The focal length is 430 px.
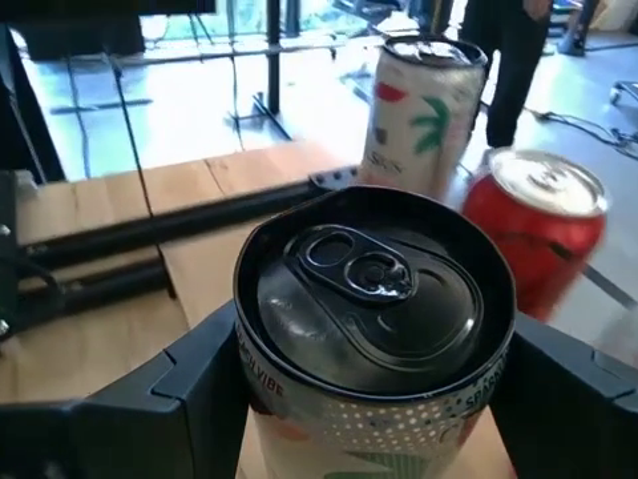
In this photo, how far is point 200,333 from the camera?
0.263 ft

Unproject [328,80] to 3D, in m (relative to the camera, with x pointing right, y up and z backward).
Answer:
(0.070, 1.069, -2.900)

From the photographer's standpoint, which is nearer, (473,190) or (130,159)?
(473,190)

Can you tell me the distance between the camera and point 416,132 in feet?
0.721

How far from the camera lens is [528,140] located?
8.058ft

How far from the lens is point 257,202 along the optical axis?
1.338ft

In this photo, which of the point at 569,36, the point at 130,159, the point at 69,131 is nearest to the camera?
the point at 130,159

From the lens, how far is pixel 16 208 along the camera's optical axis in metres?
0.378

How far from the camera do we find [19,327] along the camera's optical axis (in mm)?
295

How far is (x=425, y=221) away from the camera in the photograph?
0.097m

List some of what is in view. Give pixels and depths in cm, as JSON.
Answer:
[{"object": "can", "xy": [371, 334], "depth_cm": 7.6}]

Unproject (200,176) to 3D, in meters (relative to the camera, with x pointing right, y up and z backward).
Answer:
(-0.128, 0.069, -0.472)

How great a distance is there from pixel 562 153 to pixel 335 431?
2.704m

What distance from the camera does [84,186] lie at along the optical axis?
439 mm

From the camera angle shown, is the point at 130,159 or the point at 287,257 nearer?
the point at 287,257

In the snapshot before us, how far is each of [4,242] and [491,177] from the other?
0.356 meters

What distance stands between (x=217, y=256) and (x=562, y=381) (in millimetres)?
276

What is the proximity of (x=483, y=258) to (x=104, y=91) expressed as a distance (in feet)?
9.558
